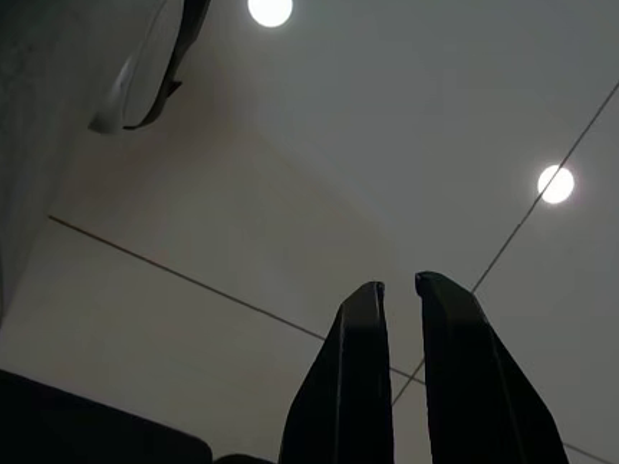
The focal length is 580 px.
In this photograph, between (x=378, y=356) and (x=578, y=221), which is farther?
(x=578, y=221)

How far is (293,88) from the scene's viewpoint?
604 mm

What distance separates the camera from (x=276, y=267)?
2.183 ft

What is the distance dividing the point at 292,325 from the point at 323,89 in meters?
0.278

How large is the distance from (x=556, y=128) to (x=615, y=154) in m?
0.091

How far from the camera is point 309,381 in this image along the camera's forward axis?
0.272 ft

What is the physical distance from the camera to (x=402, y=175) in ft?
2.135

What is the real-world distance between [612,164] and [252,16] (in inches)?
17.98

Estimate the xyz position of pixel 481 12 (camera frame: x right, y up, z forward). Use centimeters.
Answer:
(18.3, 23.4, 59.4)

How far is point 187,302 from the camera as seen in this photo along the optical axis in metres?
0.673

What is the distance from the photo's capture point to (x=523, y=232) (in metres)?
0.699

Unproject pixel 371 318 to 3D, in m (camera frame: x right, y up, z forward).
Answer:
(0.010, -0.013, 0.091)

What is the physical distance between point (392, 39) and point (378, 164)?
136 millimetres

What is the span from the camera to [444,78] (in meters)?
0.615

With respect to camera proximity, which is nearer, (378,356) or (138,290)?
(378,356)

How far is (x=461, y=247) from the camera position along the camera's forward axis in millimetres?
692

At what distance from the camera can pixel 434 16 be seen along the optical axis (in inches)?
23.22

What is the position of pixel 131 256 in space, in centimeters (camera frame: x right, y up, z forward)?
(-19.0, -2.5, 64.4)

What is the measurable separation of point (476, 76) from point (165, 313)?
43.5cm

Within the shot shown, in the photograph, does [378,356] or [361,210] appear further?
[361,210]

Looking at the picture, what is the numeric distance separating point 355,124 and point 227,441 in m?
0.418
